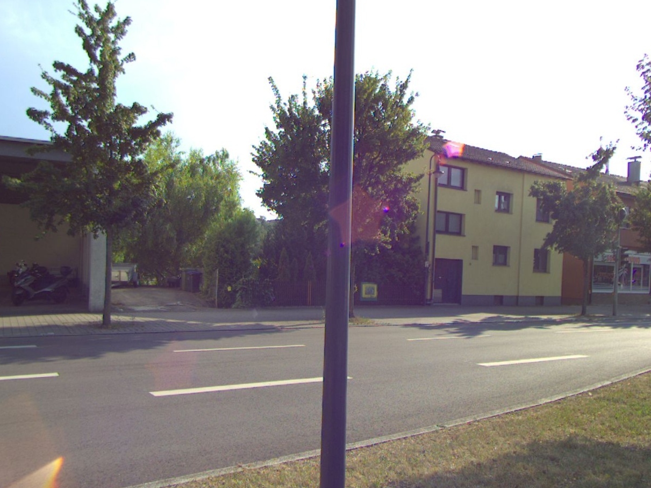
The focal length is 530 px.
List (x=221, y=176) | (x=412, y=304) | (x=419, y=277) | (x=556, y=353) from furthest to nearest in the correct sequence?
(x=221, y=176) → (x=419, y=277) → (x=412, y=304) → (x=556, y=353)

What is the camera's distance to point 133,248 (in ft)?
95.1

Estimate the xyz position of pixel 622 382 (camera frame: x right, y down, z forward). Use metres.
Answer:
(3.93, 1.77, 7.18)

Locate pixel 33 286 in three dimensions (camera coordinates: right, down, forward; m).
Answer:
(-10.29, 1.42, 17.99)

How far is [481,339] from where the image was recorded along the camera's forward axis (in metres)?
12.8

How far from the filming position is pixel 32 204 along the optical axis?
1312cm

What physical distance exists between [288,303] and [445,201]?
10.0 m

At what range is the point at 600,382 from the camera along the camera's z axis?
7248 millimetres

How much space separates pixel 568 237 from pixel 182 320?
17.9m

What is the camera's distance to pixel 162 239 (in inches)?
1034

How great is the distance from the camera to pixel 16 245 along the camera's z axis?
105ft

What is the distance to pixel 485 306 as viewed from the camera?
25027 mm

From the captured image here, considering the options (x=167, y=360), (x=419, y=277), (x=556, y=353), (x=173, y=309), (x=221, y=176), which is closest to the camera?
(x=167, y=360)

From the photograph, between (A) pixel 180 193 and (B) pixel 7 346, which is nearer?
(B) pixel 7 346

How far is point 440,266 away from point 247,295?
10.9 metres

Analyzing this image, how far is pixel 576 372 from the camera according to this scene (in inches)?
338

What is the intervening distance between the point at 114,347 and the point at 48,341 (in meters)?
1.79

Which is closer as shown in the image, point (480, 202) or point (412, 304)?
point (412, 304)

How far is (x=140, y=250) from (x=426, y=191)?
15.0m

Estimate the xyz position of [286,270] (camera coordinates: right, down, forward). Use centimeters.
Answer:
(-164, 106, 2196)

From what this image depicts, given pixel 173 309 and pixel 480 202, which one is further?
pixel 480 202

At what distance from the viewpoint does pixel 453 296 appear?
89.1 ft

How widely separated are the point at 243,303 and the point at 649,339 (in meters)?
13.0
